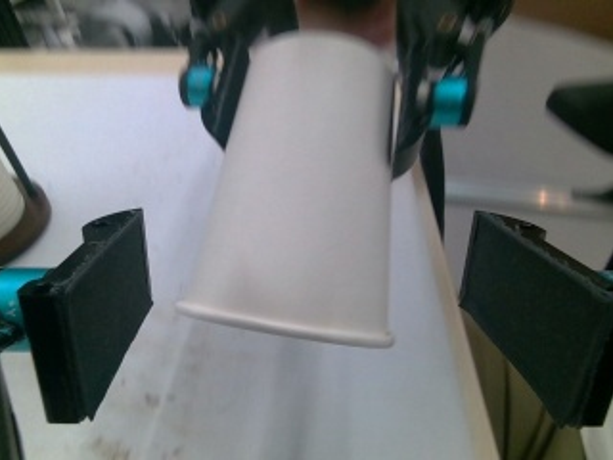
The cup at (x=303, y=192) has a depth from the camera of 0.120 m.
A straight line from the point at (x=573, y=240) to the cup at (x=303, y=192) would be 1.069 m long.
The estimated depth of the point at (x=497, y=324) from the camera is 0.095 m.
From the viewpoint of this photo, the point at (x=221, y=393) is 0.219 m away.
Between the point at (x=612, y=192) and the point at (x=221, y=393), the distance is 1.187 m.
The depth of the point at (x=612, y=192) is 1.086 m.
